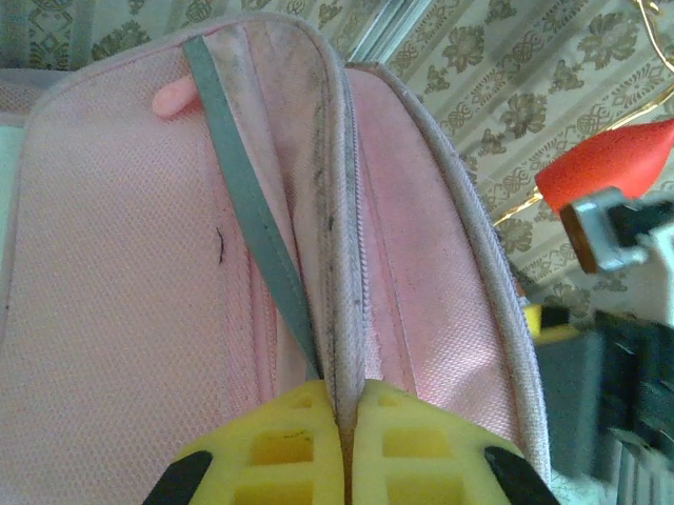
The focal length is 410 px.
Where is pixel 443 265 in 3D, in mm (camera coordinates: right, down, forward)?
(29, 3, 114)

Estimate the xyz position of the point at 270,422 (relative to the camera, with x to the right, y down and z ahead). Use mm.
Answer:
(-13, 30, 73)

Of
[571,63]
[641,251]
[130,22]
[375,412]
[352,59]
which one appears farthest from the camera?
[352,59]

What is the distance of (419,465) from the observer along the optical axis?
0.060 m

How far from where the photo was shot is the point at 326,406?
78 millimetres

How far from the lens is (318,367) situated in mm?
92

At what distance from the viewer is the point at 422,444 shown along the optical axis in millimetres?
72

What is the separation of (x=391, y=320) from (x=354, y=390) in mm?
30

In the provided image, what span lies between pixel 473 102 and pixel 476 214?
0.616 meters

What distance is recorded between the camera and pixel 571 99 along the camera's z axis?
575 mm

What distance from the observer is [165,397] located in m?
0.117

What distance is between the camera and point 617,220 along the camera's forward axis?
0.193m

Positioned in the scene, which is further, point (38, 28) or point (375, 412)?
point (38, 28)

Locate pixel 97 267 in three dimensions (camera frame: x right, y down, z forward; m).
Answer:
(-0.082, 0.005, 0.137)

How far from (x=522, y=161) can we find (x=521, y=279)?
20.3 centimetres

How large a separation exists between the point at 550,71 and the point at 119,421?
2.178 ft

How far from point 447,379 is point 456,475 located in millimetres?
46

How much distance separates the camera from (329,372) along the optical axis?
82mm

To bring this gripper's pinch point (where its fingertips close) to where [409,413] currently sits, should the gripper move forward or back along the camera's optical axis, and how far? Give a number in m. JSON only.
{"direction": "back", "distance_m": 0.019}

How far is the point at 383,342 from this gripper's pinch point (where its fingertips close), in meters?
0.019

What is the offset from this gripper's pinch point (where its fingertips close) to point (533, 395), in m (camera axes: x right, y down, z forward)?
(0.045, 0.000, 0.004)

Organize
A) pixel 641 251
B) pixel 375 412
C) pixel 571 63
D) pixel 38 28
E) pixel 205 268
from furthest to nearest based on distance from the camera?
pixel 571 63 > pixel 38 28 > pixel 641 251 > pixel 205 268 > pixel 375 412

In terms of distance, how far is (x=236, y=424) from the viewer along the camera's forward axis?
0.237 ft

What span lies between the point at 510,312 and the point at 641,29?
0.598m

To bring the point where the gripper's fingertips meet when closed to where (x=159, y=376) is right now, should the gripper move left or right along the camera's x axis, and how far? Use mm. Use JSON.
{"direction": "left", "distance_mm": 55}

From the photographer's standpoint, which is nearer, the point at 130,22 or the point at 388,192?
the point at 388,192

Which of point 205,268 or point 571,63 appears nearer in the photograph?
point 205,268
